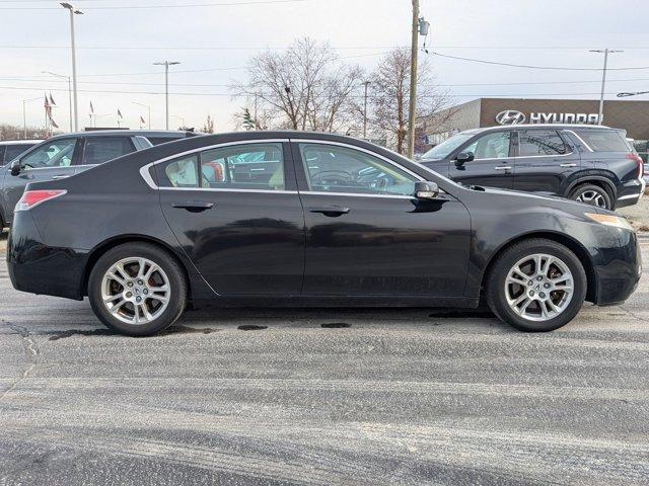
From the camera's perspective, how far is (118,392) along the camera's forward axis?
11.3ft

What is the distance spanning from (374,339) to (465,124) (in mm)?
56443

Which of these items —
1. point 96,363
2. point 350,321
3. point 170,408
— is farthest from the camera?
point 350,321

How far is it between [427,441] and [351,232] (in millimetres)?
1782

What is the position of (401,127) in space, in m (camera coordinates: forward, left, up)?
(33.88, -4.59, 6.97)

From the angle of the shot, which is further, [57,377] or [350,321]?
[350,321]

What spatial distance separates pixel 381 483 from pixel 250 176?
2.59 m

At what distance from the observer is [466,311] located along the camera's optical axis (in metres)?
5.10

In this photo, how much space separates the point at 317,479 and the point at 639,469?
4.82 ft

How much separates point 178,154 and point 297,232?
3.70 feet

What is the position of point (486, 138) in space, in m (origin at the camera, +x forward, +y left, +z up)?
(9.81, -2.81, 1.82)

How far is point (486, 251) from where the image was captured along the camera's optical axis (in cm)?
427

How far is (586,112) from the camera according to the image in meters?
54.5

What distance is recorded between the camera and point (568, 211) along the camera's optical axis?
14.4 ft

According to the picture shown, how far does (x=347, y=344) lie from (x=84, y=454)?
2013 millimetres

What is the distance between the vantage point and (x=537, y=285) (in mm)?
4375

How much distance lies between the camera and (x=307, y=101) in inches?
1526

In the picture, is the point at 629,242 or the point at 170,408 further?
the point at 629,242

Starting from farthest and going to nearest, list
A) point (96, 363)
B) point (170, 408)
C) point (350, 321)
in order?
point (350, 321), point (96, 363), point (170, 408)

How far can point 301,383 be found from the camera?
11.7 ft

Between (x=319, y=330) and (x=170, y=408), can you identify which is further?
(x=319, y=330)

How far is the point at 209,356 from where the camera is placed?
401cm

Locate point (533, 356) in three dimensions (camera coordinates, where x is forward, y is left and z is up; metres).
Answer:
(3.97, -1.47, -0.80)
